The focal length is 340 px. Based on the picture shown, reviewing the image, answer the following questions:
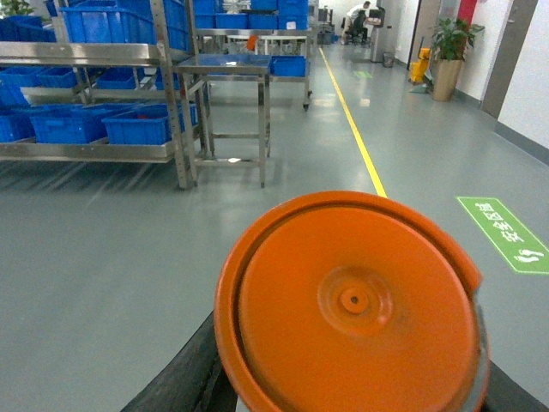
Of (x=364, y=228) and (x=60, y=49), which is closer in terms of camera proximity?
(x=364, y=228)

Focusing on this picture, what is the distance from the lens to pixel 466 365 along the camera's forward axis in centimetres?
6.3

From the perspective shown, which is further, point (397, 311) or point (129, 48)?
point (129, 48)

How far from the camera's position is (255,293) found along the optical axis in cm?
6.7

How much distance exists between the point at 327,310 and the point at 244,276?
1.7 centimetres

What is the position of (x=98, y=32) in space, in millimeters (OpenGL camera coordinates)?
(-928, 924, -1737)

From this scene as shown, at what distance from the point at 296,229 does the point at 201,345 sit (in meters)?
0.031

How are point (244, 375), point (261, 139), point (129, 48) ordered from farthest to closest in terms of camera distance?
point (261, 139), point (129, 48), point (244, 375)

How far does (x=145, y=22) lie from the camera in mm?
1905

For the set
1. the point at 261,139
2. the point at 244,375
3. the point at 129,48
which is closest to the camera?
the point at 244,375

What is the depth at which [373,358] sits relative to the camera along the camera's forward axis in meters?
0.066

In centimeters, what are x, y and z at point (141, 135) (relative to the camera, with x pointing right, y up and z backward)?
(-83.1, 46.8, -204.0)

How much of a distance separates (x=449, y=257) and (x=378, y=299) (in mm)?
16

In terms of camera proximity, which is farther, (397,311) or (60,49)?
(60,49)

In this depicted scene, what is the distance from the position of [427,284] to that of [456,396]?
0.020 m

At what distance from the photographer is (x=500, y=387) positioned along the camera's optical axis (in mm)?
66

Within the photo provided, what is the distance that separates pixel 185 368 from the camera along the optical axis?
66 mm

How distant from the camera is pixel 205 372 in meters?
0.066

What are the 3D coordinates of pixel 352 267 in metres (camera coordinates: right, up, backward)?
(0.014, -0.010, -0.067)

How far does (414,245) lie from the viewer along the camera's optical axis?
67 millimetres

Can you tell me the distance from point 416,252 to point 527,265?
2.026 metres

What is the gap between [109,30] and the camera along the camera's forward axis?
173.0 centimetres
